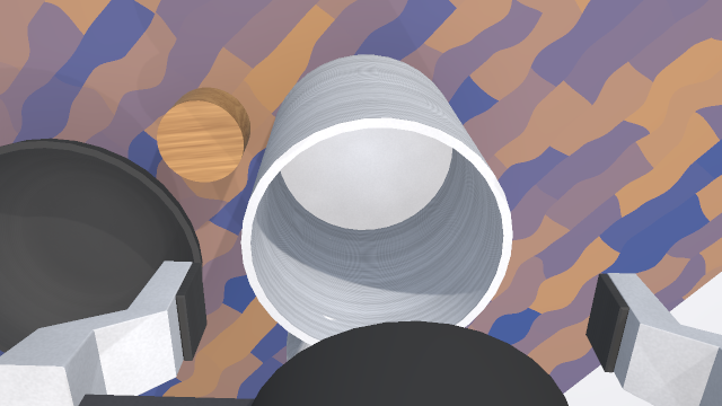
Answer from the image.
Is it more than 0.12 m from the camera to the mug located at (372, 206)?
yes
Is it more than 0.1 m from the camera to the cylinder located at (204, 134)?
yes
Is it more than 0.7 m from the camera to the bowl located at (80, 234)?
no
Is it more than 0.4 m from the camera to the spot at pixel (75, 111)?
no
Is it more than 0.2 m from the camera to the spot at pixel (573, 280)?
yes
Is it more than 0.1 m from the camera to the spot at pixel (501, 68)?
yes
